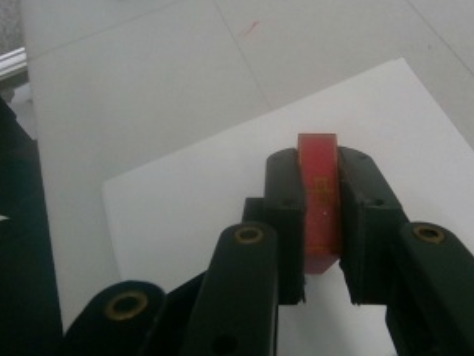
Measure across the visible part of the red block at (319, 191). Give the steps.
True span ≈ 3.9 cm
Edge pixels: (317, 133), (323, 271)
Span in the image = √((323 - 317)² + (271 - 133)²) = 138 px
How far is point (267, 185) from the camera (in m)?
0.087
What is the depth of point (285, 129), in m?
0.160
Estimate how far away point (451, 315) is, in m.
0.050
